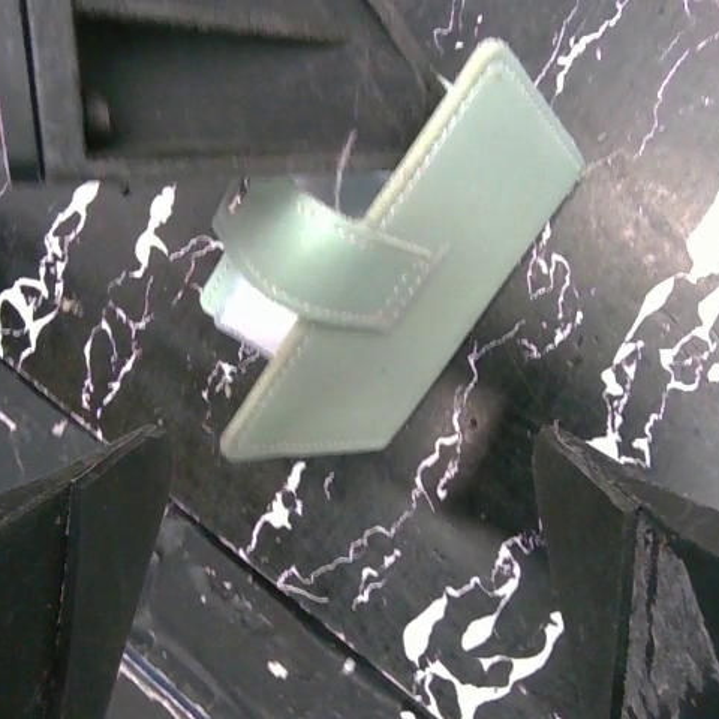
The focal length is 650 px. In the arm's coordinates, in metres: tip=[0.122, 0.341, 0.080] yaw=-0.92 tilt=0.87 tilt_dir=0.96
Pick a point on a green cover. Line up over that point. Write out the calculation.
Green cover: pixel (388, 277)
Going straight down, the gripper lands at: (420, 411)
Error right in the image ≈ 0.011 m (as if seen from straight overhead; perspective puts the point's pixel left of the landing spot)
Error up in the image ≈ 0.037 m
Image right, in the arm's axes = (cos(yaw), sin(yaw)) = (cos(-0.92), sin(-0.92)) = (0.606, -0.796)
Image up, in the arm's axes = (-sin(yaw), cos(yaw)) = (0.796, 0.606)
Move = error right * image right + error up * image up = 0.011 * (0.606, -0.796) + 0.037 * (0.796, 0.606) = (0.036, 0.014) m
New position = tip + move = (0.122, 0.341) + (0.036, 0.014) = (0.158, 0.355) m
Length of the move = sqrt(0.036^2 + 0.014^2) = 0.039 m
Lined up to begin with (within 0.02 m)? 0.039 >= 0.02, so no
